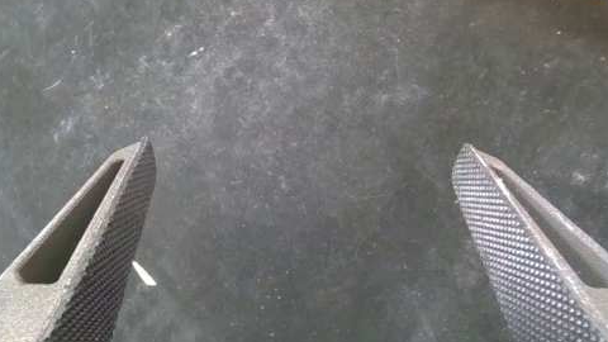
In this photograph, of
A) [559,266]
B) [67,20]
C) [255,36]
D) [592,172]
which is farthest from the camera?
[67,20]

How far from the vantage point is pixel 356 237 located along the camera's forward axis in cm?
21.3

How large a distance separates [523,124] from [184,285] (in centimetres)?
19.8

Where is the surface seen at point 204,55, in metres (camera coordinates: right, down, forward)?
(-0.067, -0.078, 0.272)

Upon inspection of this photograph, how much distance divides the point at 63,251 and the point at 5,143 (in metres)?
0.275

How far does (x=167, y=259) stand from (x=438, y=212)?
0.153m

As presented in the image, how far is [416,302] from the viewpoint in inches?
7.78

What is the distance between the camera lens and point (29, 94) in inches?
12.14

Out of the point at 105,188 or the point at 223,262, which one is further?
the point at 223,262

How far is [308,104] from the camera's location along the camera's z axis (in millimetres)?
242

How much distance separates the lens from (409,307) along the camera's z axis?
198mm

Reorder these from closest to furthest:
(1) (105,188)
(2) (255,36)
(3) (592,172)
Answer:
(1) (105,188) → (3) (592,172) → (2) (255,36)

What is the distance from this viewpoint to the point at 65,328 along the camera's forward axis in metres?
0.076

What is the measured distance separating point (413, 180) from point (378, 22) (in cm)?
9.8

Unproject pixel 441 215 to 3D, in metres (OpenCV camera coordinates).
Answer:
(0.067, 0.022, 0.206)

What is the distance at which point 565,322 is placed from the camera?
82 mm

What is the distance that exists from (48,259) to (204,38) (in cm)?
21.8

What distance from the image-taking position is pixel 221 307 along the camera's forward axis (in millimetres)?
221

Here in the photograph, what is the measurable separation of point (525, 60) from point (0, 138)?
0.361 meters

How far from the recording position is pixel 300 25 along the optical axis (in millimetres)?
258

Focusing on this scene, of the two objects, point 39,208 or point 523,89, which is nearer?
point 523,89

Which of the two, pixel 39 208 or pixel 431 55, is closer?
pixel 431 55

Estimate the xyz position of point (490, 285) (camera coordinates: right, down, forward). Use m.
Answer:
(0.084, 0.052, 0.192)
